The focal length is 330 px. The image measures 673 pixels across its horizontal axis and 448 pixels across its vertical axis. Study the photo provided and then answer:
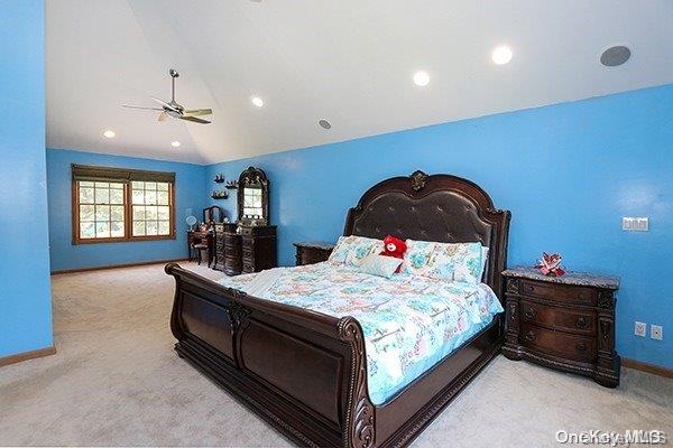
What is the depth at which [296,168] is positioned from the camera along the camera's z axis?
5.99m

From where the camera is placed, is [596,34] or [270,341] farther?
[596,34]

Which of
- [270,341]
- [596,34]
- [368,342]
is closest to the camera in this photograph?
[368,342]

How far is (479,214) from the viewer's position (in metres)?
3.58

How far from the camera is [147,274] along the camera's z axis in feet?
22.1

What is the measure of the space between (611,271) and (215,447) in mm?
3457

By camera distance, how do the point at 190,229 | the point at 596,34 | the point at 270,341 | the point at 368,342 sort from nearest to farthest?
the point at 368,342 < the point at 270,341 < the point at 596,34 < the point at 190,229

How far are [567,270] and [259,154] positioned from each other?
5476 millimetres

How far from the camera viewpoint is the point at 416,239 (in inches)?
156

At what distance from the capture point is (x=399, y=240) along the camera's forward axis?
377 cm

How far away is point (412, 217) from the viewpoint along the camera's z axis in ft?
13.2

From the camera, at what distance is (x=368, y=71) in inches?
145

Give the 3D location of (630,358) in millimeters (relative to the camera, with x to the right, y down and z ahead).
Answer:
(2600, 1194, 2943)

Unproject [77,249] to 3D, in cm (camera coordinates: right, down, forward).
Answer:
(-545, 53, 703)

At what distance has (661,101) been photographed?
2.78 metres

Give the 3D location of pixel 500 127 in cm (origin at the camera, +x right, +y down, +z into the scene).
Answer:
(178, -105, 361)

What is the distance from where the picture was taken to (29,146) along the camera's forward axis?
3057 millimetres

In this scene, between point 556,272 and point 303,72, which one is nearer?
point 556,272

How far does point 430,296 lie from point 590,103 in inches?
94.5

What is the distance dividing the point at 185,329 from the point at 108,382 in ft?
2.27

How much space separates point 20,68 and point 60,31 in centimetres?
202

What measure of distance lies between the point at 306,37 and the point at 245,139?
3148 mm
